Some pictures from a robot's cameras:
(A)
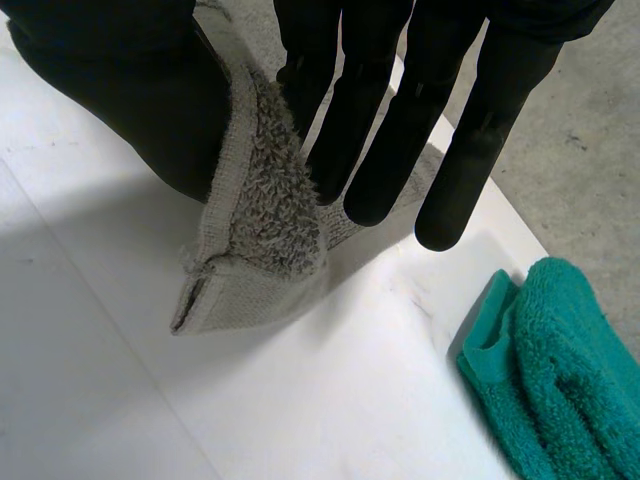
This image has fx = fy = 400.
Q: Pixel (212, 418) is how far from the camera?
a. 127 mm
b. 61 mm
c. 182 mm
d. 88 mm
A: a.
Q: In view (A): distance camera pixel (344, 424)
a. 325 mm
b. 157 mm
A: b.
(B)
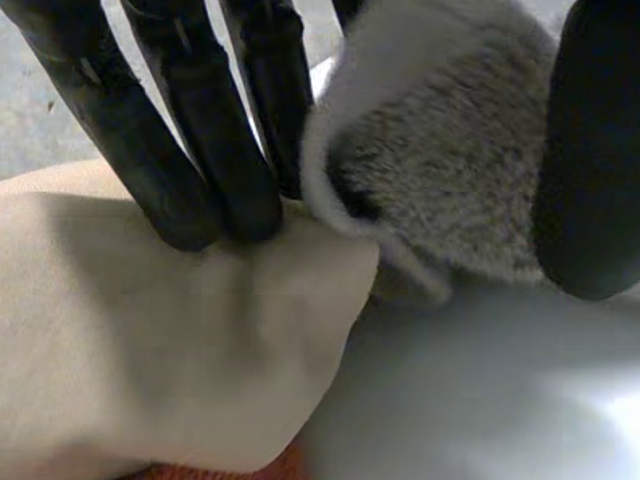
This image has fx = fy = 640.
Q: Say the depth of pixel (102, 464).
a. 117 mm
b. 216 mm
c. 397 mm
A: a.
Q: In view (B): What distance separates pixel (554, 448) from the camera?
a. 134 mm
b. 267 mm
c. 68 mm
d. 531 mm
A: a.
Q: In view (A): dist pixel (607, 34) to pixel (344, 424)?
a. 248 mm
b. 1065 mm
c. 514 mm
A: c.
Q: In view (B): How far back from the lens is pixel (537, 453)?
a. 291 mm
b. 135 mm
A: b.
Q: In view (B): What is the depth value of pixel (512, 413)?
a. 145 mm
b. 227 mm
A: a.
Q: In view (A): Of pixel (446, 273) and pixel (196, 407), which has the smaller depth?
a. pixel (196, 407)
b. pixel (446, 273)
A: a.
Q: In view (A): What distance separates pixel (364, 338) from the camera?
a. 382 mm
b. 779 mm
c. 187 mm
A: c.
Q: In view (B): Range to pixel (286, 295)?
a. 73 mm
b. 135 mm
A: b.
